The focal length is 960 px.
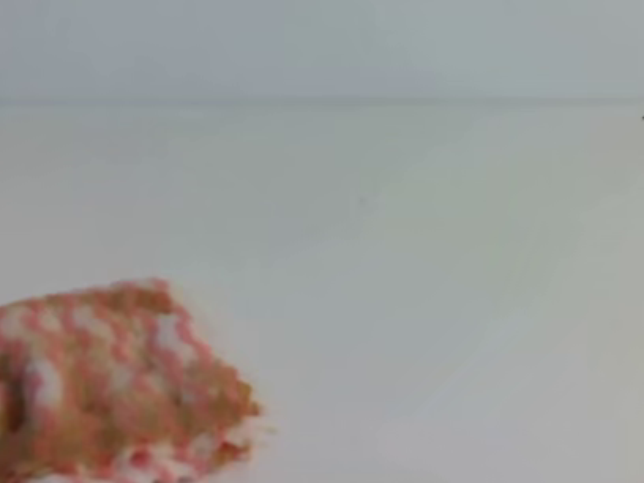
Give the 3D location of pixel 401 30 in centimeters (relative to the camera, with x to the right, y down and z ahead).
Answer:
(5.1, -13.6, 61.5)

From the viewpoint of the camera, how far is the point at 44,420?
1.166ft

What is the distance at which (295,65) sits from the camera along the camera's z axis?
0.623 metres

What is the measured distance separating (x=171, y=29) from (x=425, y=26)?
161 millimetres

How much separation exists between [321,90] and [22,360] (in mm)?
312

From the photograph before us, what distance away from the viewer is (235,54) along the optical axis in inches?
24.37

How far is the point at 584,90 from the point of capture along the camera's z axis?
2.078ft

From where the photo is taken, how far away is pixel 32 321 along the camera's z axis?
393 millimetres

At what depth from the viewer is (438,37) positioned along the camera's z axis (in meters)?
0.616

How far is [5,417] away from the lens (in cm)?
36.7

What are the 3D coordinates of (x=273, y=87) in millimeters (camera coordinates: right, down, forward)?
(-32, -101, 629)

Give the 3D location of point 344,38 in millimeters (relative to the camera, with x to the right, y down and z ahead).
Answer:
(15, -131, 617)

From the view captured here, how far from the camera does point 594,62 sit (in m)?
0.627

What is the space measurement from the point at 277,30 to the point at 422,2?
0.094 m

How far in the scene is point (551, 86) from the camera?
63.2 cm

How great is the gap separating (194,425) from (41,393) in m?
0.058
